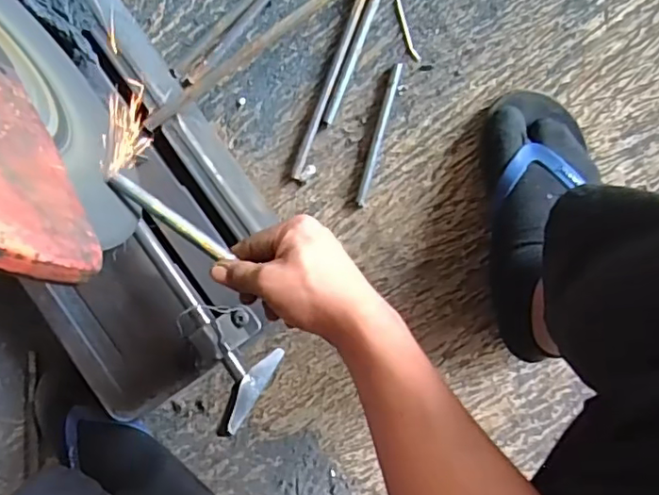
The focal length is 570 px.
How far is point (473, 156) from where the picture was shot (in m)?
0.60

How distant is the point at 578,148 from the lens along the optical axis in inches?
21.89

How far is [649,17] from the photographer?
570 mm

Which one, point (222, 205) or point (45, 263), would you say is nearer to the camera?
point (45, 263)

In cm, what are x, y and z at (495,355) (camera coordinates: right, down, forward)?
(17.8, 11.6, 61.4)

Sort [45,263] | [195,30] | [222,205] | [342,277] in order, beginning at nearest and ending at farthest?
[45,263] → [342,277] → [222,205] → [195,30]

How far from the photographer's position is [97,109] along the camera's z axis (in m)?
0.48

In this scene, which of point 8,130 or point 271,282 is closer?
point 8,130

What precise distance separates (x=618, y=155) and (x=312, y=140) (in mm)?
314

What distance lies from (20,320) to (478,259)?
536mm

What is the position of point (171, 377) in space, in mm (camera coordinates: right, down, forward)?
(-165, 136, 589)

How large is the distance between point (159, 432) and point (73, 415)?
0.324ft

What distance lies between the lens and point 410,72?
1.990ft

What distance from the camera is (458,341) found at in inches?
24.25

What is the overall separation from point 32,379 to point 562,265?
60.6 cm

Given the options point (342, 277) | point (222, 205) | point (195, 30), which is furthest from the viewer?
point (195, 30)

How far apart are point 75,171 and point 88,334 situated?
0.861 ft

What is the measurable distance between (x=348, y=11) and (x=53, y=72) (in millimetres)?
309

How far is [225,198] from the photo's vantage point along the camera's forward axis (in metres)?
0.57

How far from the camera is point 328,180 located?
2.049 feet

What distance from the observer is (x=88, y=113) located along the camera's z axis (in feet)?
1.51

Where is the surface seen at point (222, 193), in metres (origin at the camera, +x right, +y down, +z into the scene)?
(-0.107, -0.054, 0.571)

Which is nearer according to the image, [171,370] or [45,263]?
[45,263]
